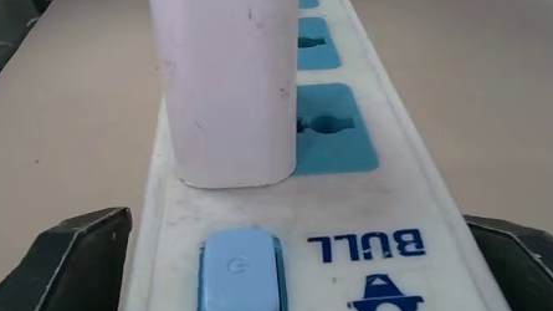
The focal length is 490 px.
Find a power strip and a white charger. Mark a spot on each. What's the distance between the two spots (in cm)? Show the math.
Power strip: pixel (372, 254), depth ~ 7.5 cm
White charger: pixel (223, 40), depth ~ 7.1 cm
Difference in the image plane ~ 3.9 cm
Depth difference = 7.5 - 7.1 = 0.4 cm
Straight-line distance = sqrt(difference in the image plane**2 + depth difference**2) = sqrt(3.9**2 + 0.4**2) = 3.9 cm
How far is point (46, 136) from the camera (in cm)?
17.0
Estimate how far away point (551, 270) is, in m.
0.067
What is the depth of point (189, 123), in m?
0.079
